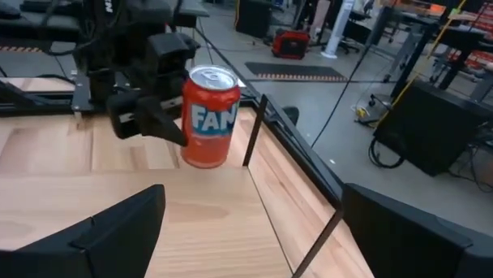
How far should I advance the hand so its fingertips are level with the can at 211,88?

179 millimetres

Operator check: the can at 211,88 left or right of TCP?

Left

